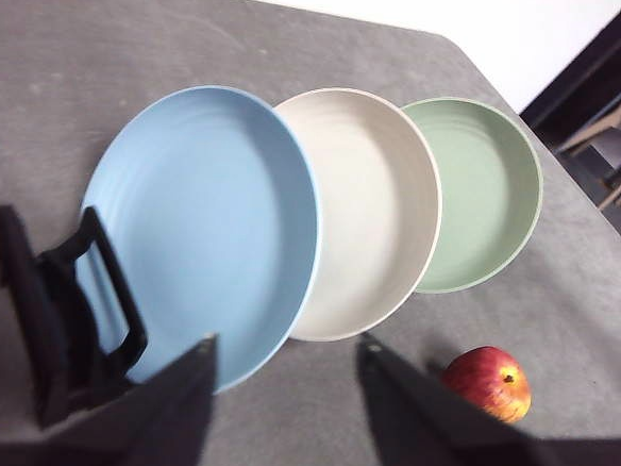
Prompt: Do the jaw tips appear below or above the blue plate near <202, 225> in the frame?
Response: Below.

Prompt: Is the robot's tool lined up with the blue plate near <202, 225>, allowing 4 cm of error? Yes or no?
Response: No.

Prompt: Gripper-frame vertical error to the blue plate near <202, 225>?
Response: Down 2.9 cm.

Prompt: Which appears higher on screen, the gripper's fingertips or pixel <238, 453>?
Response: The gripper's fingertips.

